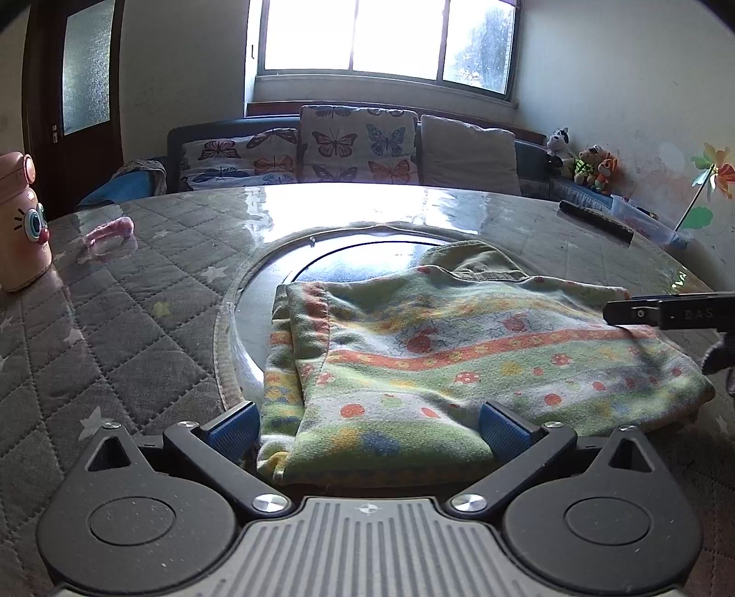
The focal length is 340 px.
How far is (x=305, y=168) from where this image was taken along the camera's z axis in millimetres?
1535

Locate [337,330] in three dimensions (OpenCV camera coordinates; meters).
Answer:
(-0.019, 0.004, 0.196)

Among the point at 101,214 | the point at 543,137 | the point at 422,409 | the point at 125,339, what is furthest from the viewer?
the point at 543,137

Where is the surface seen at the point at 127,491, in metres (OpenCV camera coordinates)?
(-0.050, 0.034, 0.050)

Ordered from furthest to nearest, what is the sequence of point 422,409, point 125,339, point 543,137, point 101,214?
point 543,137 > point 101,214 > point 125,339 > point 422,409

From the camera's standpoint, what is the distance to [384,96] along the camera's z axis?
209.6 cm

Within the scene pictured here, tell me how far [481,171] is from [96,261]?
6.020 feet

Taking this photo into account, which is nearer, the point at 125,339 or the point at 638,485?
the point at 638,485

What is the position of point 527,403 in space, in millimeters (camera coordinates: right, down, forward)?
(77, 40, 152)

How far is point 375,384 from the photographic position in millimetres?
161

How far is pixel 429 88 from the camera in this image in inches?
83.41

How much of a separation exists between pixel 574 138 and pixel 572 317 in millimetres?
2332

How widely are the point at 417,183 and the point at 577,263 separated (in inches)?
57.26

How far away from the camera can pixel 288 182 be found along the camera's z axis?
1455 mm

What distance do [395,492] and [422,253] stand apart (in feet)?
0.783

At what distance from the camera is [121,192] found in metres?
0.989

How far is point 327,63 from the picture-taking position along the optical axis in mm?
1981

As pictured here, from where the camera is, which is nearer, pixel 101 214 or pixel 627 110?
pixel 101 214

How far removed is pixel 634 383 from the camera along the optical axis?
0.529 ft

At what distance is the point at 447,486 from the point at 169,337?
7.32 inches

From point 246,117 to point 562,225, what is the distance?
1729 millimetres

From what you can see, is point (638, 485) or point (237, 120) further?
point (237, 120)

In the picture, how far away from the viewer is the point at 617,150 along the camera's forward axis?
1.439m
